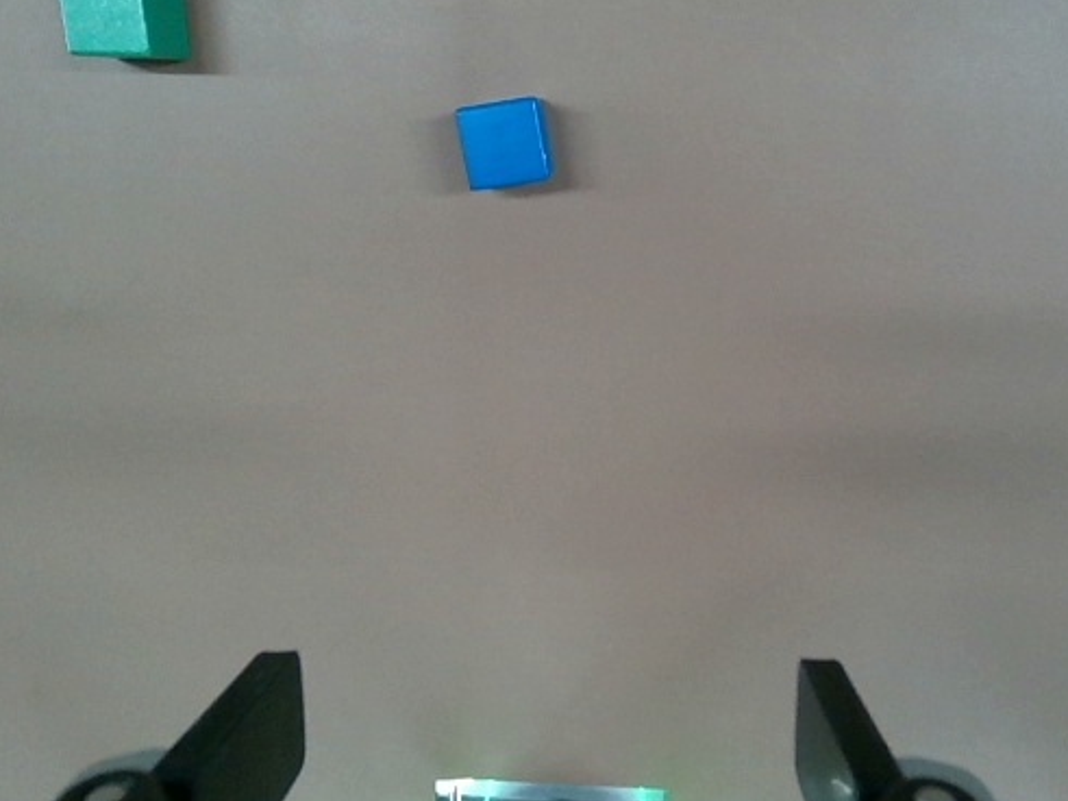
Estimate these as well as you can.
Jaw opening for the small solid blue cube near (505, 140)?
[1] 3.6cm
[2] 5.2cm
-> 2
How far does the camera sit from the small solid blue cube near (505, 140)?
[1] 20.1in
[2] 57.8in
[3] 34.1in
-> 1
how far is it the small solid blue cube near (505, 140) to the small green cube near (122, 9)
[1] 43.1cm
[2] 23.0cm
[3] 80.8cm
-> 2
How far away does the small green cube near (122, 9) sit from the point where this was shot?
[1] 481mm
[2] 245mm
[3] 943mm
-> 1
